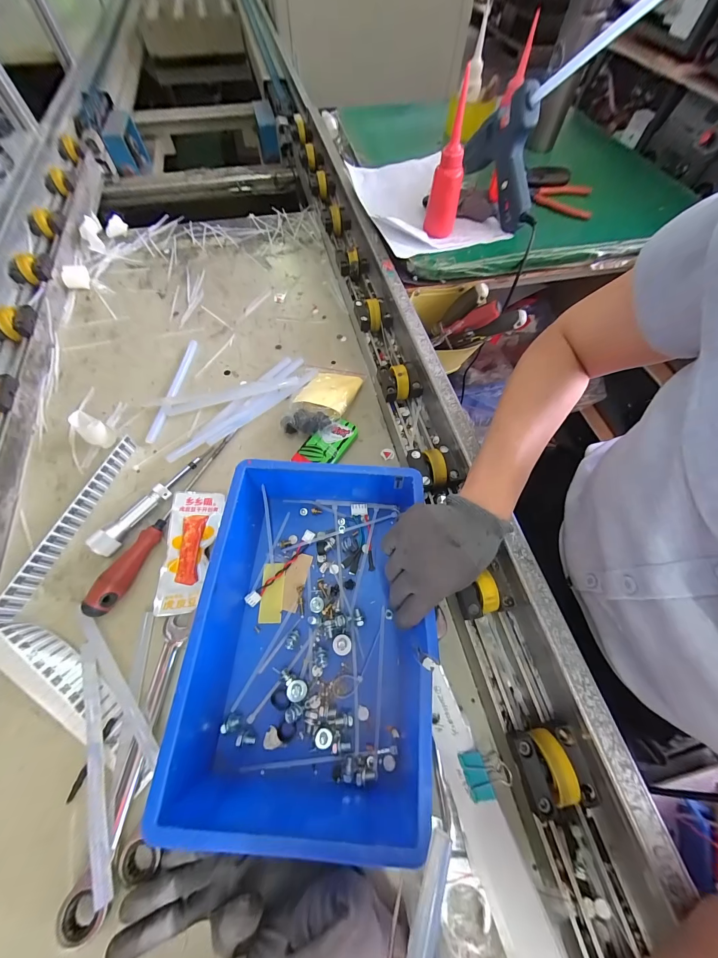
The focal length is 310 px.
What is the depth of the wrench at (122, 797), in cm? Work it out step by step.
Edges: (184, 614), (86, 943)
Physical size parallel to the image plane ≈ 31.3 cm
Apparent size = √((184 - 86)² + (943 - 614)²) = 343 px
Distance from the camera = focal length · physical size / apparent size = 310 · 31.3 / 343 = 28.3 cm
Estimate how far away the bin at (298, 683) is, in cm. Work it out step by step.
Edges: (288, 461), (288, 857)
Physical size parallel to the image plane ≈ 39.1 cm
Apparent size = 857 - 461 = 396 px
Distance from the camera = focal length · physical size / apparent size = 310 · 39.1 / 396 = 30.6 cm
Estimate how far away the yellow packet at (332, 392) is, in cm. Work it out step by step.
Edges: (292, 403), (362, 379)
Physical size parallel to the image plane ≈ 11.2 cm
Apparent size = √((362 - 292)² + (403 - 379)²) = 74 px
Distance from the camera = focal length · physical size / apparent size = 310 · 11.2 / 74 = 46.9 cm
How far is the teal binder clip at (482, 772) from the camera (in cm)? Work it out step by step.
Edges: (474, 748), (491, 801)
Physical size parallel to the image plane ≈ 4.9 cm
Apparent size = √((491 - 474)² + (801 - 748)²) = 56 px
Distance from the camera = focal length · physical size / apparent size = 310 · 4.9 / 56 = 27.1 cm
